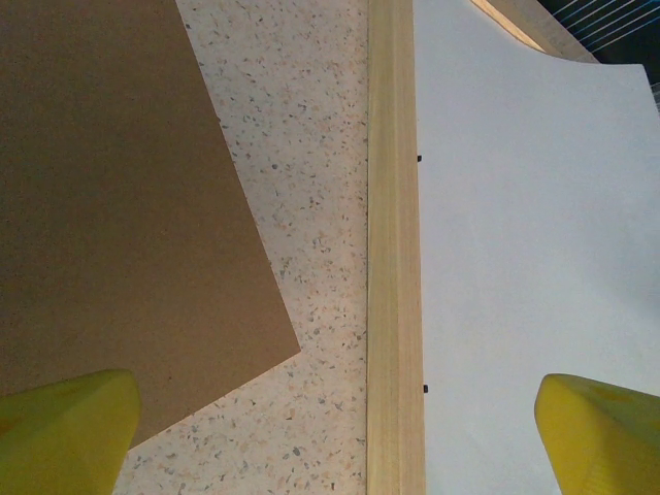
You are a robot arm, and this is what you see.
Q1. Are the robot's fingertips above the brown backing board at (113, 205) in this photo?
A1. No.

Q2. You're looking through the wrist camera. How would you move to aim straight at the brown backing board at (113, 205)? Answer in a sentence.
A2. For the TCP to aim directly at the brown backing board at (113, 205), the required in-plane correction is 3.6 inches to the left and 0.6 inches up.

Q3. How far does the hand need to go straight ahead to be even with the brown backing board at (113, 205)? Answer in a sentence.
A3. Ignoring sideways offset, the brown backing board at (113, 205) is ahead of the fingertips along the gripper's axis by 3.3 inches.

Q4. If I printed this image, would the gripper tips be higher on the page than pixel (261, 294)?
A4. No.

